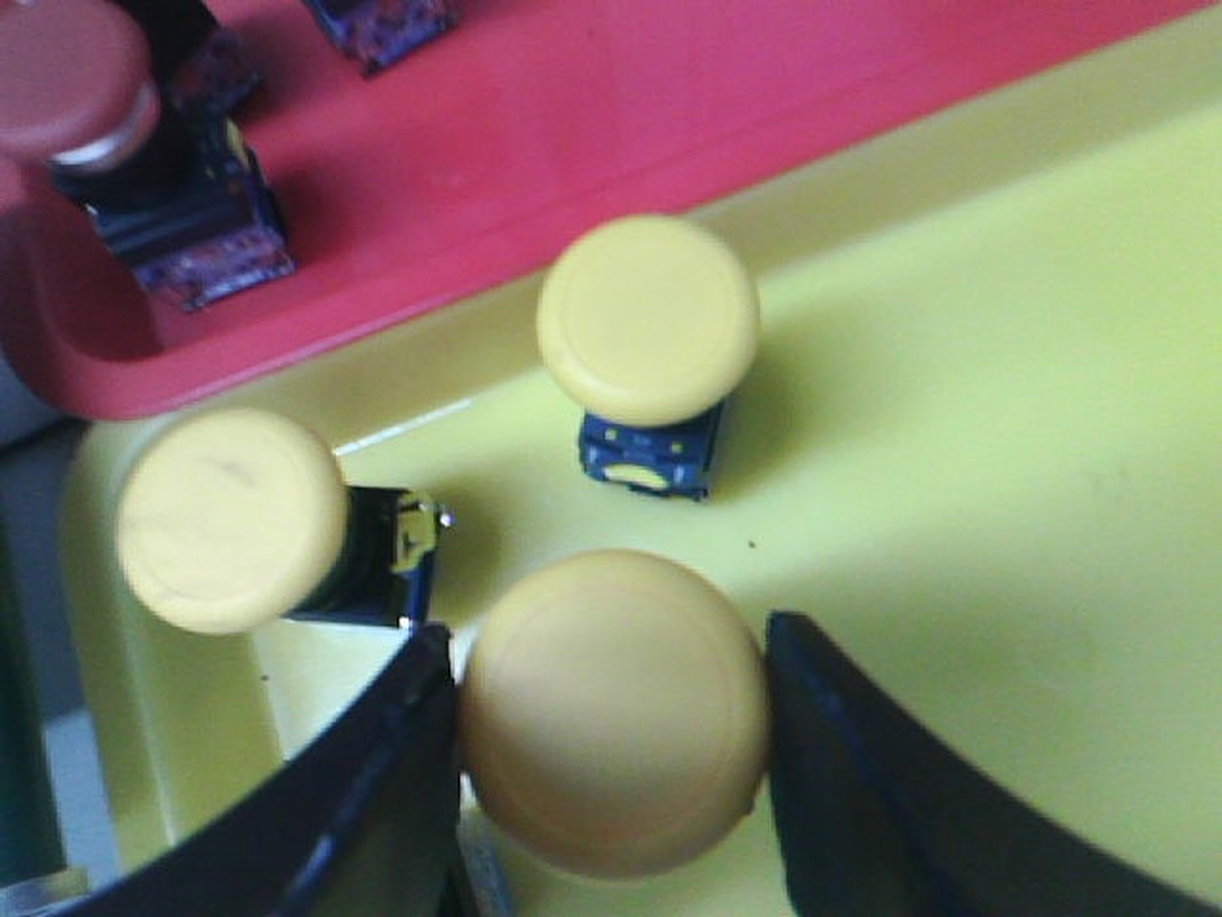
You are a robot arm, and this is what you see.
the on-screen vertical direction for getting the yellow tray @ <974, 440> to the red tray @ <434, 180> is up
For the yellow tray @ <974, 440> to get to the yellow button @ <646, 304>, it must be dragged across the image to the left.
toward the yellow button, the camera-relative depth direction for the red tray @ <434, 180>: closer
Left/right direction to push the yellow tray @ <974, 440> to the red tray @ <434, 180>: left.
